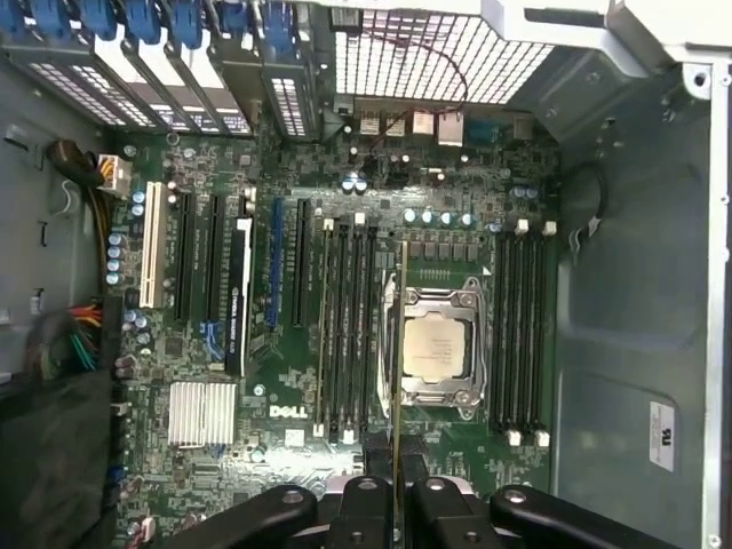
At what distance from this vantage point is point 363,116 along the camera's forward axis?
0.313 m

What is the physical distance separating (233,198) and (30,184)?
11.9 cm

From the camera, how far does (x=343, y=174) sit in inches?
12.89

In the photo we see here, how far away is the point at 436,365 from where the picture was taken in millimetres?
318

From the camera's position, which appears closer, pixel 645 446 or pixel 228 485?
pixel 645 446

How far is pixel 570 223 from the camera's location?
320 millimetres

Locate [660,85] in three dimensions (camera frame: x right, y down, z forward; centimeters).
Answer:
(13.4, -8.9, 20.4)

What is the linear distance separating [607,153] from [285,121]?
0.202m

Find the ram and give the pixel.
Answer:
[399, 378]

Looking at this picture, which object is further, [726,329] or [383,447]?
[726,329]

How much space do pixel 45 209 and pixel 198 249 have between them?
0.093 metres

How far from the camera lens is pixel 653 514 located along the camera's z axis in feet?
0.719

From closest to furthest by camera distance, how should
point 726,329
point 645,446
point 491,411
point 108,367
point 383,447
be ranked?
point 383,447
point 726,329
point 645,446
point 108,367
point 491,411

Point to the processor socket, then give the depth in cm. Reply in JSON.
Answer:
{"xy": [436, 347], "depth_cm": 31.9}

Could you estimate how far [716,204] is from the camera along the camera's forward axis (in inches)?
7.24

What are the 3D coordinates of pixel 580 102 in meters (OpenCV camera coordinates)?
(0.117, -0.097, 0.244)

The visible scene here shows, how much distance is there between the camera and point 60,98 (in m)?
0.265

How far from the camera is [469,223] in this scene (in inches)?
12.74

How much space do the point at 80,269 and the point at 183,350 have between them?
8.5 cm
